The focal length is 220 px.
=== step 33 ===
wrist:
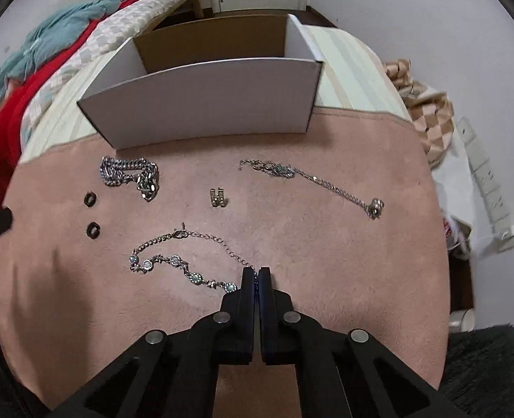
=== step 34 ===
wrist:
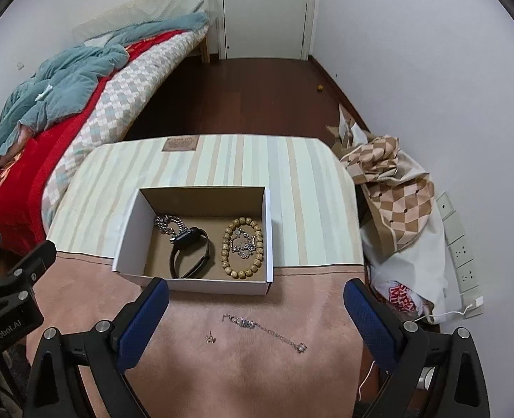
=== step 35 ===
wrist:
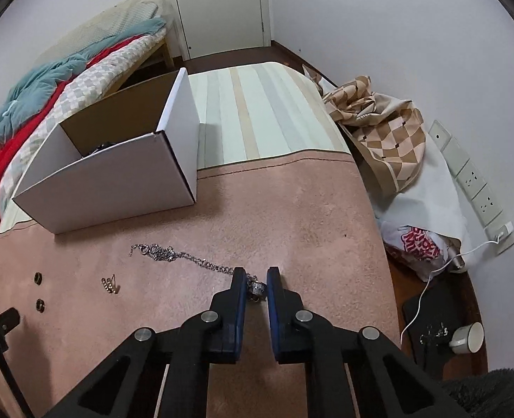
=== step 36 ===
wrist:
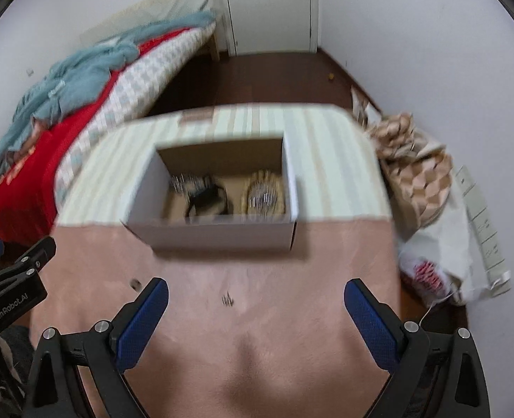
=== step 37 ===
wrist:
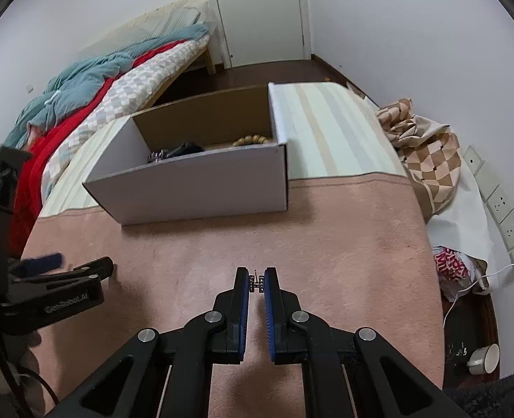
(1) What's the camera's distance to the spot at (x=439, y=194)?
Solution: 16.9 inches
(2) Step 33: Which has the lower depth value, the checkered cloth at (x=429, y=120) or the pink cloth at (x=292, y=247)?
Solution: the pink cloth
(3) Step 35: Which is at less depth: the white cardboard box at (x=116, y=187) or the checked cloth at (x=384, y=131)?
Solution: the white cardboard box
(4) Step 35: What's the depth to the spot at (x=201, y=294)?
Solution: 5.0 inches
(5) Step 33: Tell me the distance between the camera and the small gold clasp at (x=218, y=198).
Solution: 5.8 inches
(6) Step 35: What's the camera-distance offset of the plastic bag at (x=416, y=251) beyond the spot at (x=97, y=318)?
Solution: 11.9 inches
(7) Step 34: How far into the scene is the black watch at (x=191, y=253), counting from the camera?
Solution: 11.6 inches
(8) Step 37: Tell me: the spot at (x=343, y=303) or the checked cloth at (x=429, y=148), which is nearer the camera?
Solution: the spot at (x=343, y=303)
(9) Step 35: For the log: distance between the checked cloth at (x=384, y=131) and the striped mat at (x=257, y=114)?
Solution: 20.7 inches
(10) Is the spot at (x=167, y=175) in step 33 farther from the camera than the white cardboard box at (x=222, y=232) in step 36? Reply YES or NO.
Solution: NO
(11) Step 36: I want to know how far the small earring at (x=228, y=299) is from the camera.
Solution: 8.8 inches
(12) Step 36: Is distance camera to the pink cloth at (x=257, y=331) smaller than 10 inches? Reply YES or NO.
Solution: YES
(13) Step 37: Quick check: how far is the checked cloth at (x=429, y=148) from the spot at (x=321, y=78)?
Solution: 53.7 inches
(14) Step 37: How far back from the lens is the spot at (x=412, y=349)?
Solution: 4.0 inches
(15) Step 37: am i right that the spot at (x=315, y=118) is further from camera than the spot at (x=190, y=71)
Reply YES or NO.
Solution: NO
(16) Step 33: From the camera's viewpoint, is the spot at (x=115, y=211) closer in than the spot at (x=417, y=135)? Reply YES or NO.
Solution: YES
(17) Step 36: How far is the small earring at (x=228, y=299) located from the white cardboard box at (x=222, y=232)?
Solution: 3.1 inches
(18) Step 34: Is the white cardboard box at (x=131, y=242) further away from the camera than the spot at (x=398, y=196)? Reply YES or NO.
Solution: NO
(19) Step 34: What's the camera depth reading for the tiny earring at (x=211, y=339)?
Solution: 9.2 inches
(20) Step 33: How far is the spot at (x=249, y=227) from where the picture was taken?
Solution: 5.6 inches
